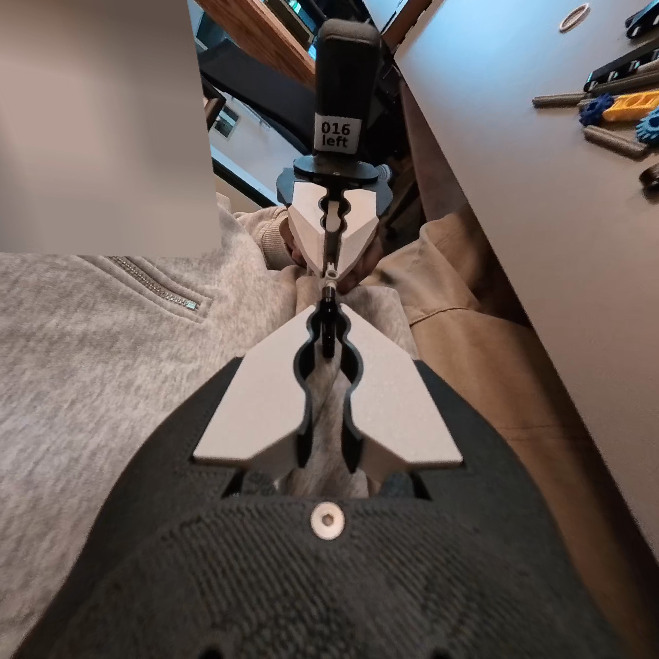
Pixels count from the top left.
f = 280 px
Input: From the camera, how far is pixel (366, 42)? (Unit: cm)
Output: 18.2 centimeters
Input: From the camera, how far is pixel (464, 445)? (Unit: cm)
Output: 6.7 centimeters
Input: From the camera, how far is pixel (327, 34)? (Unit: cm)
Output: 18.1 centimeters
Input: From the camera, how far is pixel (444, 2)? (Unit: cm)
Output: 44.0 centimeters
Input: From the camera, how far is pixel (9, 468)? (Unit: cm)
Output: 10.8 centimeters
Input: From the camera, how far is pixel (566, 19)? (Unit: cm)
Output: 20.3 centimeters
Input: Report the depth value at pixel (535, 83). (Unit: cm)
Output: 20.1 centimeters
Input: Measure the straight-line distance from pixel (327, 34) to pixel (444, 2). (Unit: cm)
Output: 45.6 centimeters
